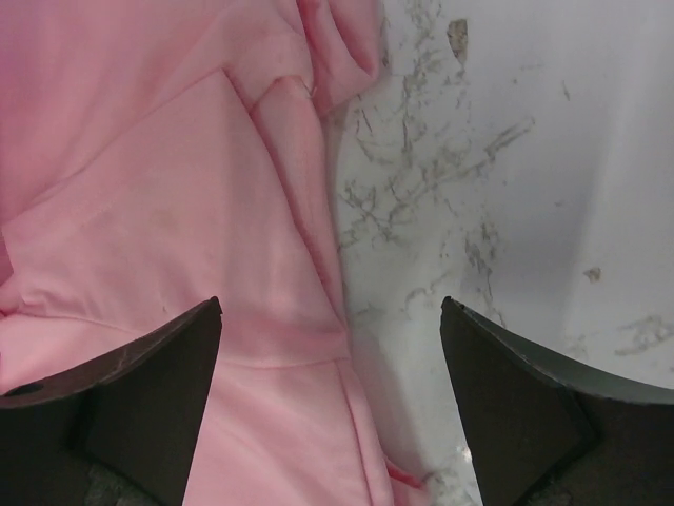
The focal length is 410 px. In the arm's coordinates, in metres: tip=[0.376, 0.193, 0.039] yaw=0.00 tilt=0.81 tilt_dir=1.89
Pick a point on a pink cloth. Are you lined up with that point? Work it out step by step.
Pink cloth: at (162, 163)
Spot straight below the gripper: (348, 297)
Error right in the picture ≈ -0.089 m
Error up in the picture ≈ 0.058 m
Picture right, in the arm's axes = (cos(yaw), sin(yaw)) = (cos(0.00), sin(0.00)) = (1.000, 0.000)
Picture up, in the arm's axes = (-sin(yaw), cos(yaw)) = (0.000, 1.000)
Move = error right * picture right + error up * picture up = -0.089 * (1.000, 0.000) + 0.058 * (0.000, 1.000) = (-0.089, 0.058) m
New position = tip + move = (0.376, 0.193) + (-0.089, 0.058) = (0.287, 0.251) m
Distance to move = sqrt((-0.089)^2 + 0.058^2) = 0.106 m
Lined up (within 0.02 m)? 0.106 >= 0.02, so no
